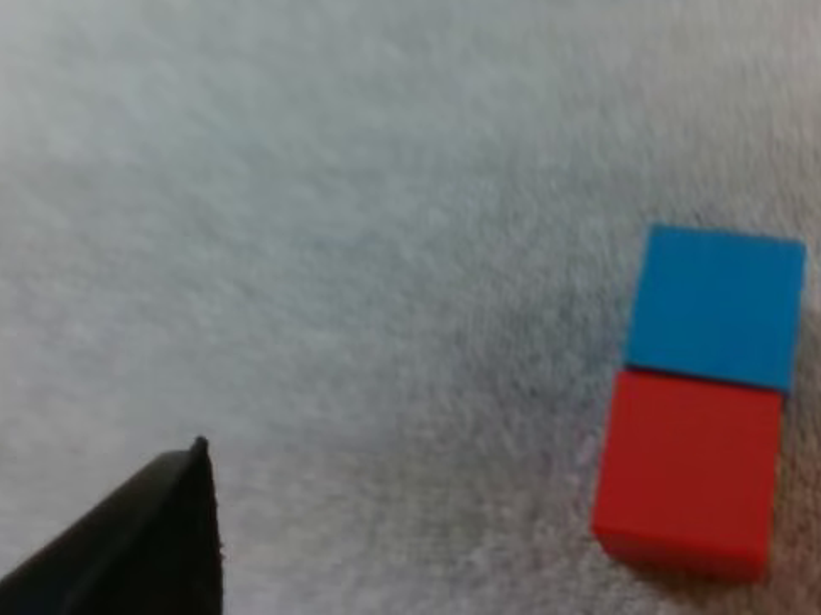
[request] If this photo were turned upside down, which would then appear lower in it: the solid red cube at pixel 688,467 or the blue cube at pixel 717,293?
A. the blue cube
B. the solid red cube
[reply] A.
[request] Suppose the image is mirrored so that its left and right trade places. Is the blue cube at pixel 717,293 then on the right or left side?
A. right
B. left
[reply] B.
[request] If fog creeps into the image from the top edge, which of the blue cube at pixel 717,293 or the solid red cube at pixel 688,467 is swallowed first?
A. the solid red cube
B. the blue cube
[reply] B.
